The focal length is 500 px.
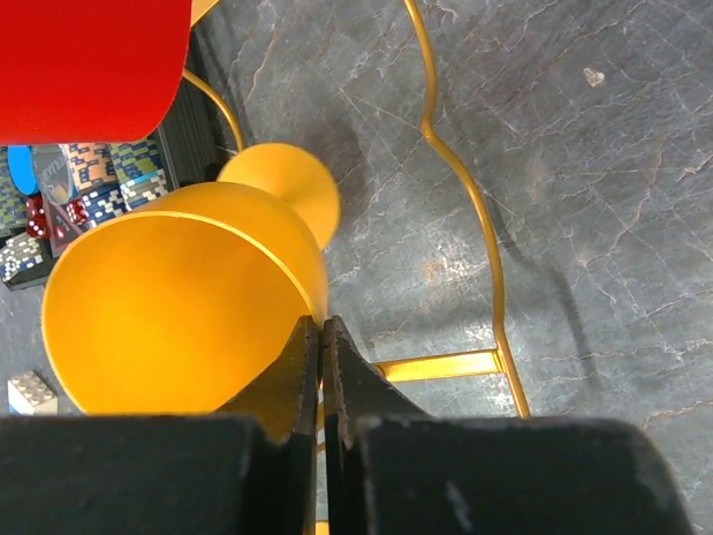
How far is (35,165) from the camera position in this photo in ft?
1.302

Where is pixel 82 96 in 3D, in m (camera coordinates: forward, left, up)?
(0.105, 0.060, 0.037)

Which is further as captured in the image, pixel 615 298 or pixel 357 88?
pixel 357 88

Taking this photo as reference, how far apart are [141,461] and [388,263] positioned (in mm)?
280

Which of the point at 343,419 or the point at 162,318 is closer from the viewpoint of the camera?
the point at 343,419

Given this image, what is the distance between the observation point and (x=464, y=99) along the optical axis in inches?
10.32

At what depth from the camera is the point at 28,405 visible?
1.978ft

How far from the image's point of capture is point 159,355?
175 millimetres

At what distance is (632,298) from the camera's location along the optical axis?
24.3 cm

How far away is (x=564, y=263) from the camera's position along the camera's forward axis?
25.5 cm

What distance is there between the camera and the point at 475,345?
29.2 cm

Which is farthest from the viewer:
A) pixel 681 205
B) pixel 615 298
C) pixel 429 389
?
pixel 429 389

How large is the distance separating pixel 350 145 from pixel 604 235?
148 millimetres

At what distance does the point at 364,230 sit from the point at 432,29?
118 mm

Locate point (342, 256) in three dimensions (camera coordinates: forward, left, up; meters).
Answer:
(0.327, 0.010, 0.007)

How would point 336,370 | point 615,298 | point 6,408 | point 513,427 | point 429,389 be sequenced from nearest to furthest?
point 513,427, point 336,370, point 615,298, point 429,389, point 6,408

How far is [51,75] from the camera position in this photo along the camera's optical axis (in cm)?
9.6

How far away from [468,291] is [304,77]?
165 mm

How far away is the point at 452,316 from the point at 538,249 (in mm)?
63

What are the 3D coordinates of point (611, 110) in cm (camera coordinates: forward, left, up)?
(23.0, -11.4, 7.1)

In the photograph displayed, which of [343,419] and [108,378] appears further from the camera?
[108,378]

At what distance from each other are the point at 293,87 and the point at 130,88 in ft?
0.716

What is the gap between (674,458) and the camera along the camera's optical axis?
25.0 cm
